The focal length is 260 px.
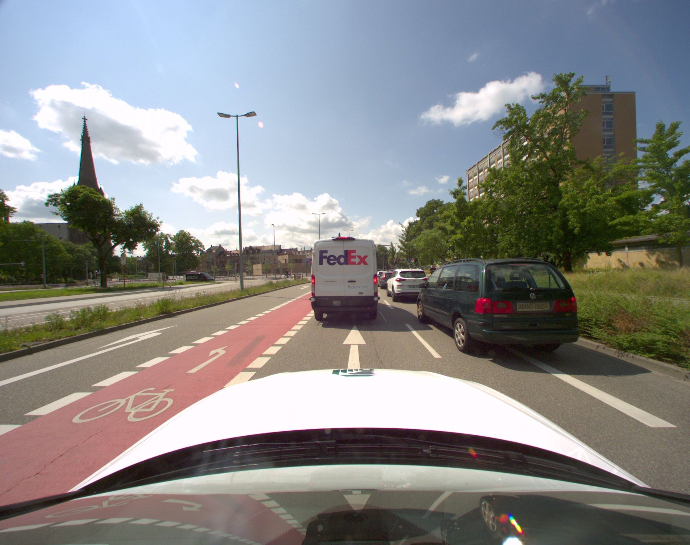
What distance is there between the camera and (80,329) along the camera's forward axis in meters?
6.44

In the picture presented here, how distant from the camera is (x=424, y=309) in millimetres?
7288

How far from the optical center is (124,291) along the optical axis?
24.2 meters

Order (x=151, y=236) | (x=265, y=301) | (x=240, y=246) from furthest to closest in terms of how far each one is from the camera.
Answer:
(x=151, y=236) > (x=240, y=246) > (x=265, y=301)

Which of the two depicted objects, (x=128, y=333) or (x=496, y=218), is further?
(x=496, y=218)

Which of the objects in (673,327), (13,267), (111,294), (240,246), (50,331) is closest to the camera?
(673,327)

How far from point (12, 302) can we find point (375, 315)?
2423 centimetres

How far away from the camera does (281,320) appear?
8.31m

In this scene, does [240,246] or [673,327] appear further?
[240,246]

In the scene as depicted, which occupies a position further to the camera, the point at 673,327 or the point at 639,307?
the point at 639,307

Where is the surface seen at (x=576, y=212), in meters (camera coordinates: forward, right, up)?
(16.35, 14.37, 3.67)

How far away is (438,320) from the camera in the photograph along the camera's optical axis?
245 inches

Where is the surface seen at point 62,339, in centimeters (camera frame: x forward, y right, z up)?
(560, -622, -147)

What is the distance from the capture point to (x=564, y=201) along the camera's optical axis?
1699cm

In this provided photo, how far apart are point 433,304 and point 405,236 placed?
21.4 meters

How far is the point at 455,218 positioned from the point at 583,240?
13.6 m

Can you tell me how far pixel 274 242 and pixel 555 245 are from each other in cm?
5270

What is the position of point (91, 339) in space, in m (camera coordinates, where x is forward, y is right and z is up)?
(5.98, -5.98, -1.58)

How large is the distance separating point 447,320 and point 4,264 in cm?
12455

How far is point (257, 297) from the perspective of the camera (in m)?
15.8

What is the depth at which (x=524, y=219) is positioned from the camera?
67.9 ft

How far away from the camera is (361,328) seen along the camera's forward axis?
23.2 feet

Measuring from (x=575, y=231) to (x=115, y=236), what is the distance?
141 feet
